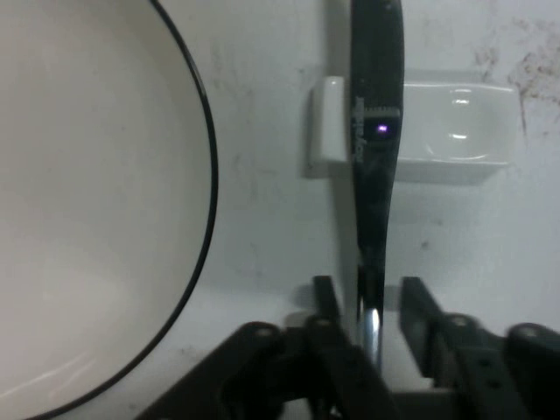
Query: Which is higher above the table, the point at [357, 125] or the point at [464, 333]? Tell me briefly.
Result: It's the point at [464, 333].
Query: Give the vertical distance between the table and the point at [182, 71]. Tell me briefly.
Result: Its height is 16mm.
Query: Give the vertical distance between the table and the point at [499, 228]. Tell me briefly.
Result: It's 0mm up.
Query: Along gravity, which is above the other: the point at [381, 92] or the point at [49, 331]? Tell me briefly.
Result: It's the point at [381, 92].
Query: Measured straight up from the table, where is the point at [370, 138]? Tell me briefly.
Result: Its height is 19mm.
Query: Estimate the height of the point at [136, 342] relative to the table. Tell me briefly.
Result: It's 15mm up.
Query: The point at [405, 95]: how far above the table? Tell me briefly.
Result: Its height is 15mm.
